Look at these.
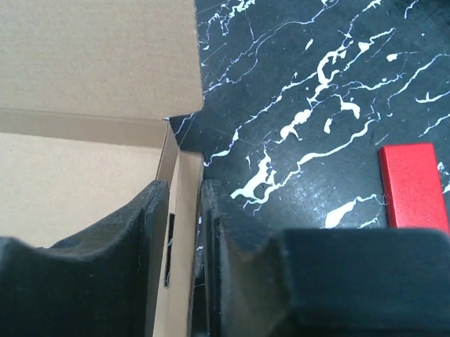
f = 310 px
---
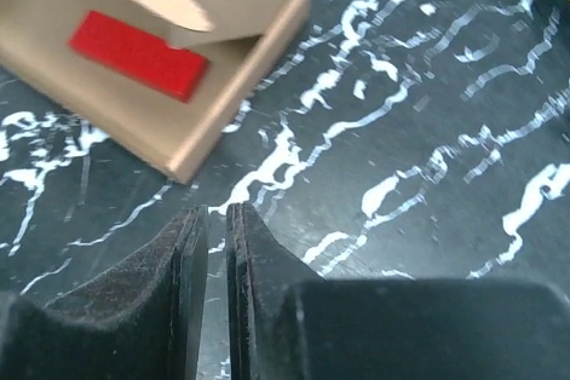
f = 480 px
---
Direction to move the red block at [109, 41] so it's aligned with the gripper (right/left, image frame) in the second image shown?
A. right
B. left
A
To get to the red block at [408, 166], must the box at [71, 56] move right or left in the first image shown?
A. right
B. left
A
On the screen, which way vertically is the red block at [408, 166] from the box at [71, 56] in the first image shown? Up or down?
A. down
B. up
A
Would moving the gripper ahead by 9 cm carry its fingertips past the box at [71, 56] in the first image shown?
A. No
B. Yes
B
